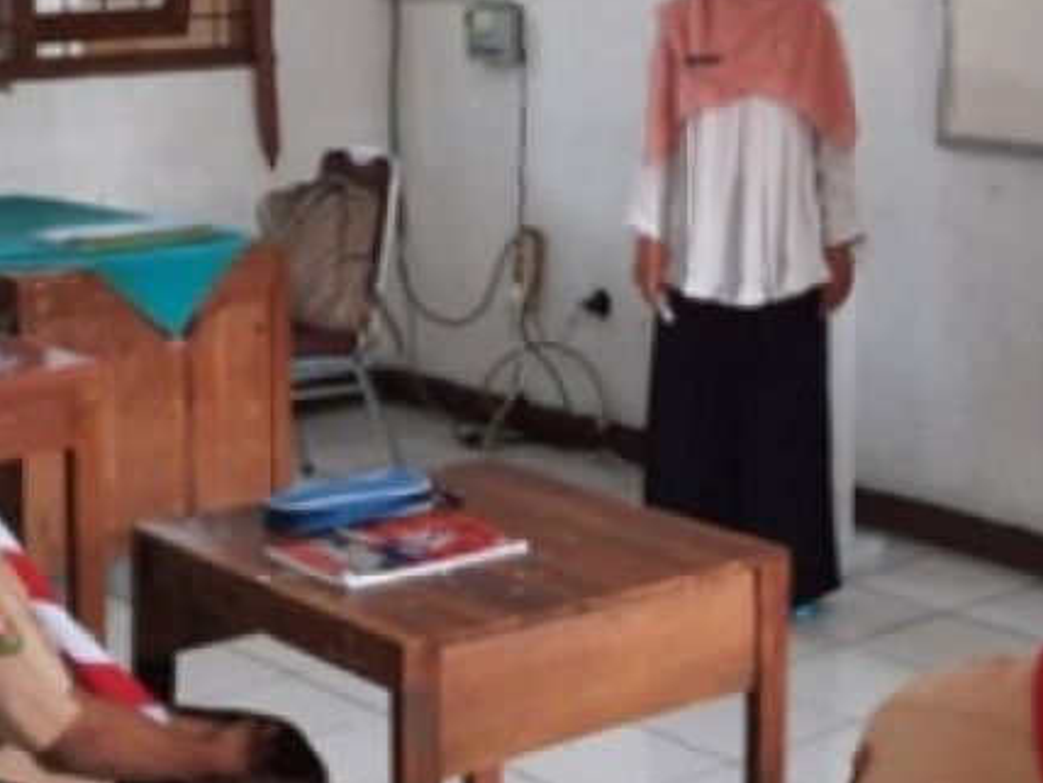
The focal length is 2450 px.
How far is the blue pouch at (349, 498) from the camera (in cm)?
268.9
